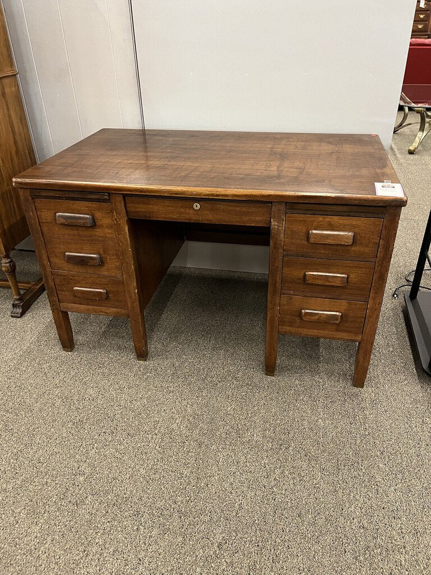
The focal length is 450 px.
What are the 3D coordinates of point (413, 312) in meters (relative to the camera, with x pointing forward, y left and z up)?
(1.83, -0.81, -0.10)

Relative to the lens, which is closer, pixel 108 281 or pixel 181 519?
pixel 181 519

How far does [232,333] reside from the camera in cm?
181

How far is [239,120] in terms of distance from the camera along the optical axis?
1.83 metres

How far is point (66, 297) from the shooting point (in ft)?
5.25

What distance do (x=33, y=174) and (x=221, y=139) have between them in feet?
2.25

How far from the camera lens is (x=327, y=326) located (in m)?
1.43

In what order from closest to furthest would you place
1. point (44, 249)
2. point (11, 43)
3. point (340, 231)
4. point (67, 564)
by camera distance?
point (67, 564) < point (340, 231) < point (44, 249) < point (11, 43)

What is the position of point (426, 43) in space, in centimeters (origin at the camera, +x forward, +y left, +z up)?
(495, -235, 271)

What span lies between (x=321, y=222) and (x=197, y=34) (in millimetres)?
981

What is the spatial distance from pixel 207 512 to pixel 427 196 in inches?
102

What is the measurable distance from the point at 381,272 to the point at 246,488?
2.36 ft

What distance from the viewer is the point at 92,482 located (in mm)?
1251

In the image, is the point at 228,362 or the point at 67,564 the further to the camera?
the point at 228,362

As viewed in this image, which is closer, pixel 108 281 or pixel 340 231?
pixel 340 231

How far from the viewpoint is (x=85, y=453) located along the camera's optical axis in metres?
1.33

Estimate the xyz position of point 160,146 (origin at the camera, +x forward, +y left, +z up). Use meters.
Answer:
(1.61, 0.20, 0.51)

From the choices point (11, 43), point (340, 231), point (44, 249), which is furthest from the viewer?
point (11, 43)

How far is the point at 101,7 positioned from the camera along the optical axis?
1.74 meters

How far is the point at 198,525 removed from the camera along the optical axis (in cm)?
114

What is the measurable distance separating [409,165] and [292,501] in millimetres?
3091

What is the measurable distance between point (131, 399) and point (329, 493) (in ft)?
2.28

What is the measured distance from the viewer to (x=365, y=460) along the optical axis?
129cm
